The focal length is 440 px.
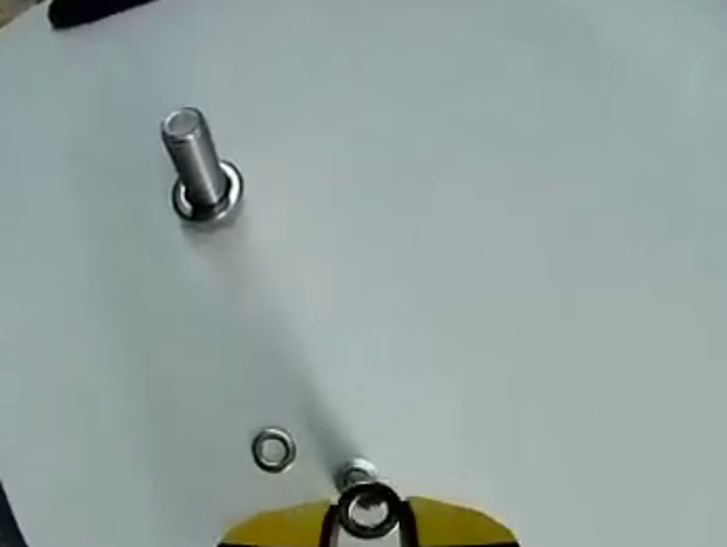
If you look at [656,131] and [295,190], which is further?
[656,131]

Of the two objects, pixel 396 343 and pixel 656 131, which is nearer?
pixel 396 343

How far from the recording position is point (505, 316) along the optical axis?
216 mm

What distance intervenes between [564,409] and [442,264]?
98mm

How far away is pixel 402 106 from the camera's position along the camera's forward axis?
259mm

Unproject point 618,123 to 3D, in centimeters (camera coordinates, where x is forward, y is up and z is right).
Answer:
(28.1, 11.7, 19.2)

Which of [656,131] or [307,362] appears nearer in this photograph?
[307,362]

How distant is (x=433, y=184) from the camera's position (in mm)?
240

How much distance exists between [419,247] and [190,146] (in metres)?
0.121

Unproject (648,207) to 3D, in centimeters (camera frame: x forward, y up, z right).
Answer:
(25.5, 4.9, 19.4)

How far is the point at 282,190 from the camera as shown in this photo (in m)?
0.229

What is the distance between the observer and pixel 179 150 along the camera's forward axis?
0.165 meters

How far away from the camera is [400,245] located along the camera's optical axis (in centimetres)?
22.4

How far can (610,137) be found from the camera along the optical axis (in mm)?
274

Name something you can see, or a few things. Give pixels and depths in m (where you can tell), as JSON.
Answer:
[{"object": "counter", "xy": [532, 184], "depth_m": 0.248}, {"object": "washer", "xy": [368, 510]}]

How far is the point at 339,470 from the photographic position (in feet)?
0.598

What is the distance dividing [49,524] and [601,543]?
287mm

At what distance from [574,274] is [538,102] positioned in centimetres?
12.8
